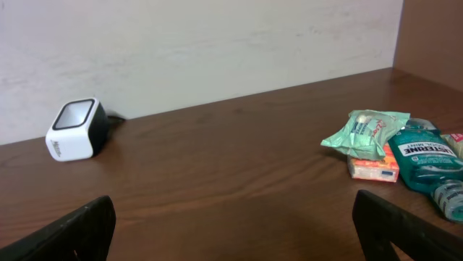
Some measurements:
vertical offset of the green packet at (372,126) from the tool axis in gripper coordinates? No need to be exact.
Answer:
down 6 cm
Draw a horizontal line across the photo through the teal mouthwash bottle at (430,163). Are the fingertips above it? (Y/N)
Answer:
N
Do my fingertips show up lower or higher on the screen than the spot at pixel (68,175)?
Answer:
lower
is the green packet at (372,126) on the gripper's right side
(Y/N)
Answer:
Y
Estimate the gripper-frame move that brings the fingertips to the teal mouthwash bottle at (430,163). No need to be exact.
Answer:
right 24 cm / down 8 cm / forward 17 cm
